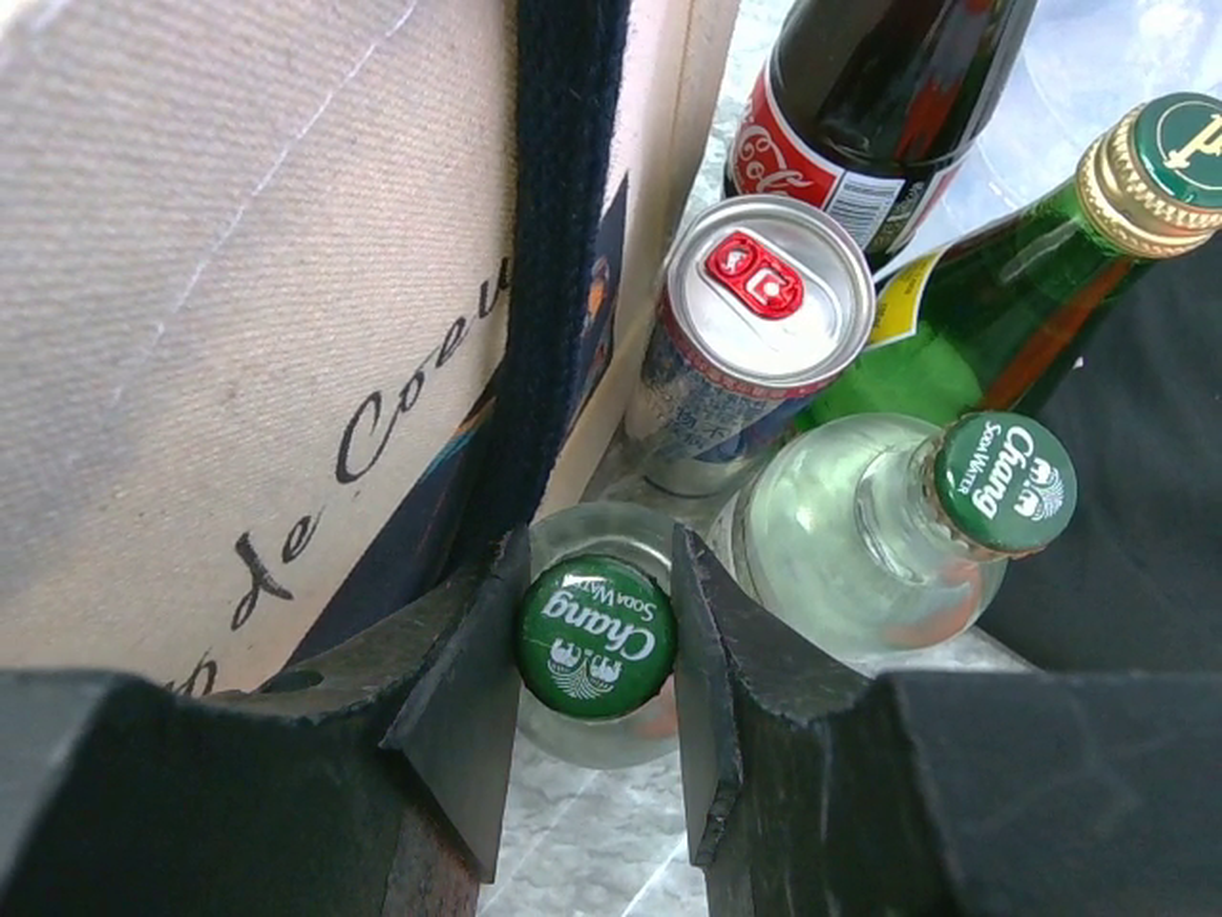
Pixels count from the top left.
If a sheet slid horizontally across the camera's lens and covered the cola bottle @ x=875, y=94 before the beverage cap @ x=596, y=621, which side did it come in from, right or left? right
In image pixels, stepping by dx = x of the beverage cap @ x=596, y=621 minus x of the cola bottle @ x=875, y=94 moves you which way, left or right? left
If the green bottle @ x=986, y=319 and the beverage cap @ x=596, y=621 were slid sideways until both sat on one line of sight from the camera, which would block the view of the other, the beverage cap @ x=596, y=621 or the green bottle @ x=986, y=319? the beverage cap
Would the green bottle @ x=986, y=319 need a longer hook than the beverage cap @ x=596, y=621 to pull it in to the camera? yes
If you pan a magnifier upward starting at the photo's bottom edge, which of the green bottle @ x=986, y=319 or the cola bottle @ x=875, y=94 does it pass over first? the green bottle
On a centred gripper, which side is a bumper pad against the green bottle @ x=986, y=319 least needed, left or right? left
